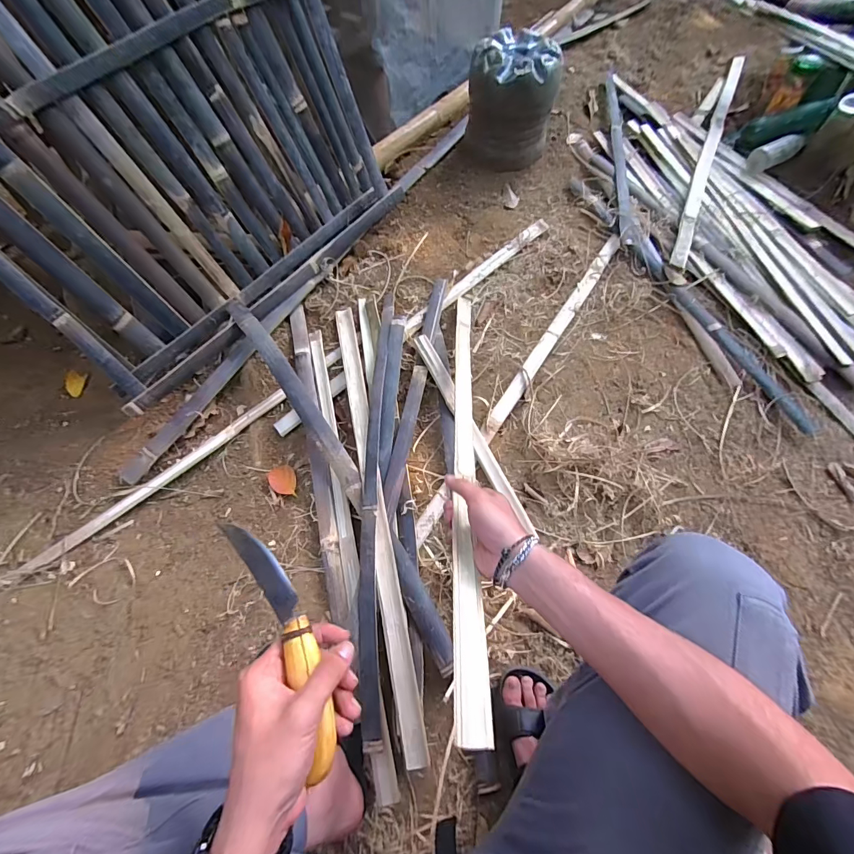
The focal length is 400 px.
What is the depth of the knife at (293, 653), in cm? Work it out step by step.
Opposite edges: (234, 524), (319, 783)
True size across the view ≈ 21.6 cm
Size in pixels = √((319 − 234)² + (783 − 524)²) = 273 px
Depth = focal length × true size / size in pixels = 400 × 21.6 / 273 = 31.6 cm
